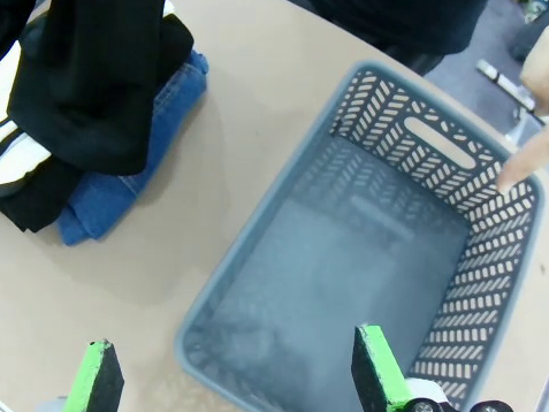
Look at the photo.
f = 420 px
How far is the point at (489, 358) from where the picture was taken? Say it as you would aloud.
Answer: twenty-nine centimetres
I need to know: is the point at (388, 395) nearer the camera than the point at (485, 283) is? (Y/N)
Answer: Y
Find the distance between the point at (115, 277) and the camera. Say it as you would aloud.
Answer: thirty-eight centimetres
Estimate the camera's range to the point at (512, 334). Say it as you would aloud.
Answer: forty-three centimetres
